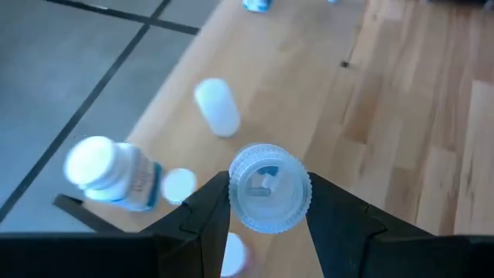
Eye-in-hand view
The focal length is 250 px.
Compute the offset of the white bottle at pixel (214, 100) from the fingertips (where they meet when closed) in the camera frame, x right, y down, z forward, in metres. (-0.040, -0.055, 0.112)
